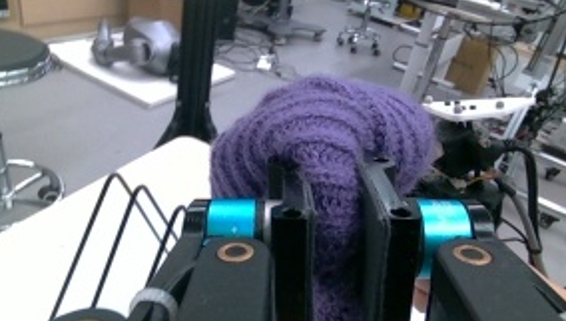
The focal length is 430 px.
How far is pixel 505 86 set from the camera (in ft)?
10.58

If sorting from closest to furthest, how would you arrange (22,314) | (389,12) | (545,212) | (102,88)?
(22,314) < (545,212) < (102,88) < (389,12)

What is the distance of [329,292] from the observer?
94mm

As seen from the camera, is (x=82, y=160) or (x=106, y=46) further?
(x=106, y=46)

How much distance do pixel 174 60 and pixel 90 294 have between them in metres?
2.02

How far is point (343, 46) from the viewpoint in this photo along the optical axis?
363.5 centimetres

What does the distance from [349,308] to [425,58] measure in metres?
2.68

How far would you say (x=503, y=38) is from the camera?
307.7cm

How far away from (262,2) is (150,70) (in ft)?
5.67

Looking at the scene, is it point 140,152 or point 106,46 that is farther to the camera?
point 106,46

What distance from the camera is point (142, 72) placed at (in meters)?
2.32

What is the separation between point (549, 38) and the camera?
186.6 centimetres

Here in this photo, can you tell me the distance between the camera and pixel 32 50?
104.1 cm

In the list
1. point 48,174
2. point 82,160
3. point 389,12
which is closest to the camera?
point 48,174

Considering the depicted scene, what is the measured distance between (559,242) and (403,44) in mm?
2614

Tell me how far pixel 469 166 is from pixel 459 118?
0.03 meters

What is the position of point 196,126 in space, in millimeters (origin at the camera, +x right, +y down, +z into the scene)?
(-287, -112, 1435)

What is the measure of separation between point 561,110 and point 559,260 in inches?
46.73

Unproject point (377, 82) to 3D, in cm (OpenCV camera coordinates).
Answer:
(66.9, -54.9, 306.0)

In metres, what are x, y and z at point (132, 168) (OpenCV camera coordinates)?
(-0.217, 0.012, 0.624)

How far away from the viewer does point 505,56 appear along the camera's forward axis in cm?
316.7

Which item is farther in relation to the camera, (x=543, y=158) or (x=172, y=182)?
(x=543, y=158)

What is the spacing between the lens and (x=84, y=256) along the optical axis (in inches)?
17.68
